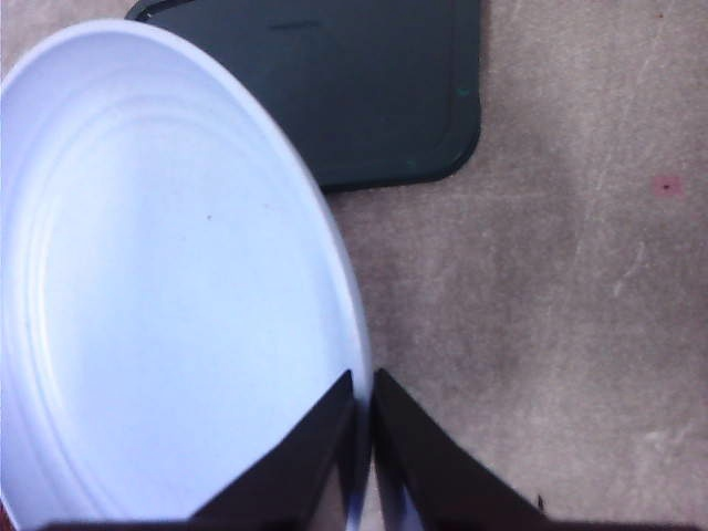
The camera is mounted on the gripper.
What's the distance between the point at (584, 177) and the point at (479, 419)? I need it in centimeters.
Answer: The distance is about 11.0 cm.
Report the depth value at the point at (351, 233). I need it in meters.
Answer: Approximately 0.254 m.
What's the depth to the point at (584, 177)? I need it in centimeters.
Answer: About 21.0 cm.
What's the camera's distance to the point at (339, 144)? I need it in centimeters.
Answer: 26.3 cm from the camera.
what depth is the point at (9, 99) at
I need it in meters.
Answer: 0.170 m, roughly.
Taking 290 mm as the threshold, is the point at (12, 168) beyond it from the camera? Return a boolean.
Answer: false
